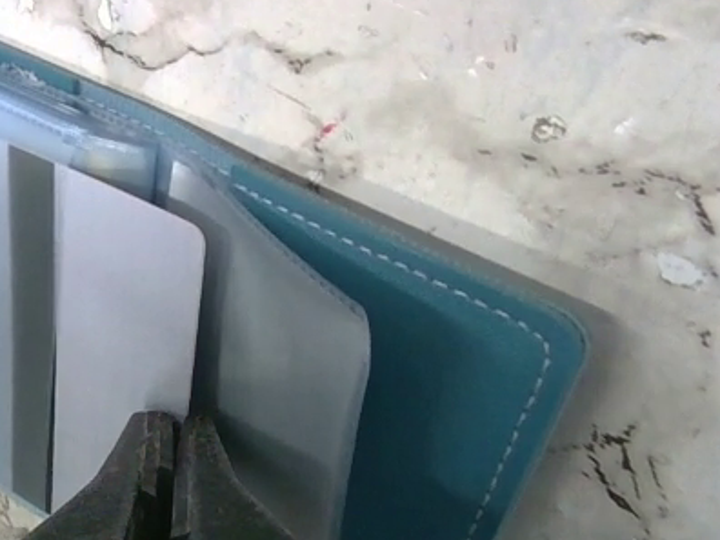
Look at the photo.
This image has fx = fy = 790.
- Say the depth of pixel (240, 128). [mm] Tell me briefly.
- It's about 132 mm away.
- From the camera, how far is pixel (30, 164)? [mm] Tell me briefly.
- Its depth is about 141 mm.
- Please tell me the depth of pixel (375, 295) as seen from the camera. [mm] Tell me briefly.
- About 117 mm from the camera.
